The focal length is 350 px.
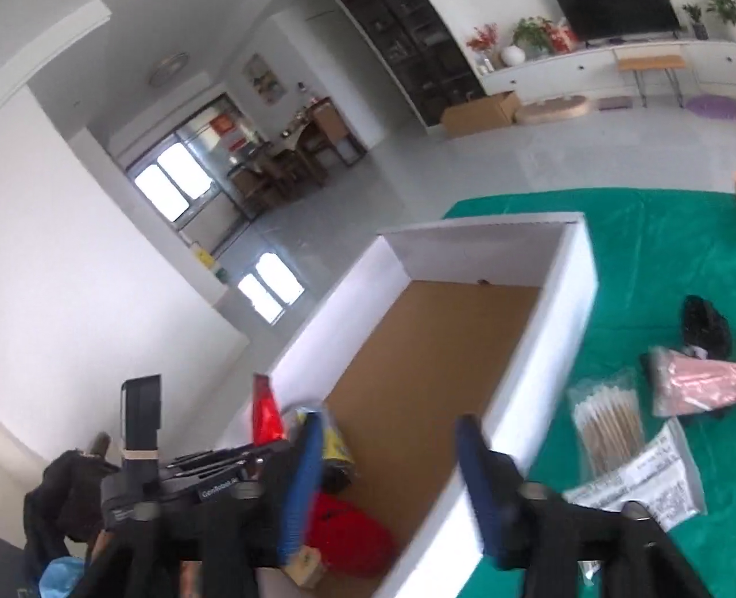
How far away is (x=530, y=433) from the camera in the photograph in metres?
0.265

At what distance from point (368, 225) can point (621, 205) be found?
201.2 centimetres

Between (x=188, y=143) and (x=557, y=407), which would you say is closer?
(x=557, y=407)

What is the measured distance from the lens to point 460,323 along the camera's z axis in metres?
0.436

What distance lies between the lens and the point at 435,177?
2.350 metres

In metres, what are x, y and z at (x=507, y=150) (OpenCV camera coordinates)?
(0.891, -0.986, 2.048)

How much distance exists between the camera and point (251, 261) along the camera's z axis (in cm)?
337.3

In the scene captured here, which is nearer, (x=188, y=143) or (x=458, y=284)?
(x=458, y=284)

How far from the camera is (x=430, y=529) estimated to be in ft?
0.612

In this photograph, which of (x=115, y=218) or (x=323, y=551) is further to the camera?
(x=115, y=218)

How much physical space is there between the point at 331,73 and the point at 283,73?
2.166 ft

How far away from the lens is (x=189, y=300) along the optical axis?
1761mm

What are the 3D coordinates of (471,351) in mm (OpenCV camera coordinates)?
(119, 59, 394)

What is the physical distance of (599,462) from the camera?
21.0cm

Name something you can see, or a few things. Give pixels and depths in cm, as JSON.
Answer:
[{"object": "printed white packet", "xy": [643, 484], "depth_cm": 16.9}, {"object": "white box", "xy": [557, 353], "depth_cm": 28.9}]

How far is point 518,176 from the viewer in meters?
1.755

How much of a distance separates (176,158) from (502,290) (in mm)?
5274

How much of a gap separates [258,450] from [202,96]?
5644 millimetres
